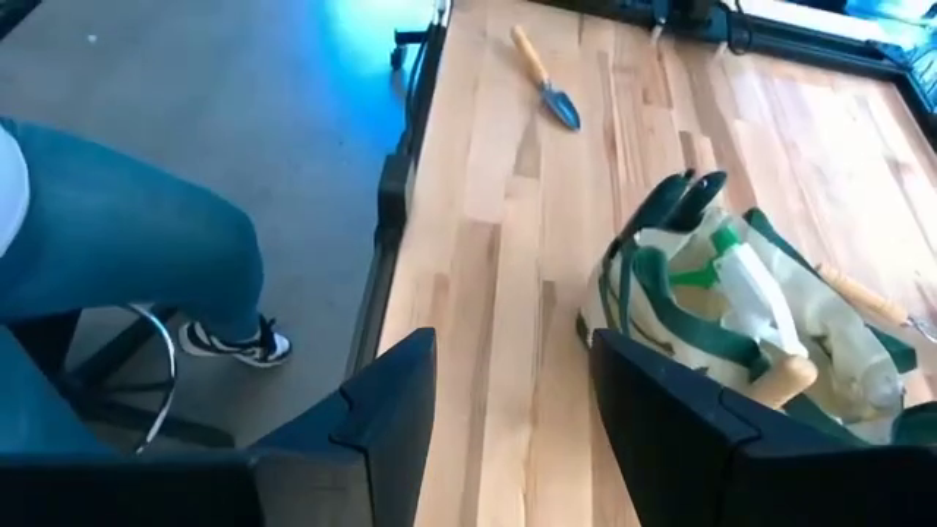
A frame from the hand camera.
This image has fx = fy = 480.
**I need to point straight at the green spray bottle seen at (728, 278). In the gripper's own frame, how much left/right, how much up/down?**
Shift 15.4 centimetres to the right and 6.2 centimetres down.

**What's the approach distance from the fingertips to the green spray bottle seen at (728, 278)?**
It's 19.1 centimetres.

